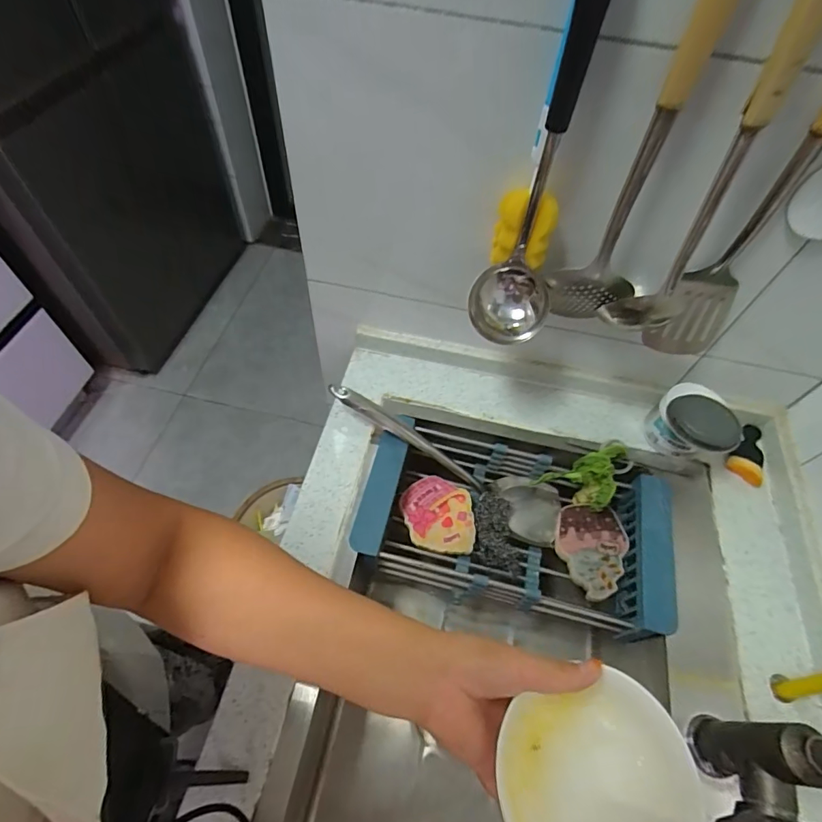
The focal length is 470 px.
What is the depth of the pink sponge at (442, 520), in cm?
62.7
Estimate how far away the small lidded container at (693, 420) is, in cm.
60.1
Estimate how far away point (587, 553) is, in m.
0.603
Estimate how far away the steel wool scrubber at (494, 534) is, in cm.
61.9
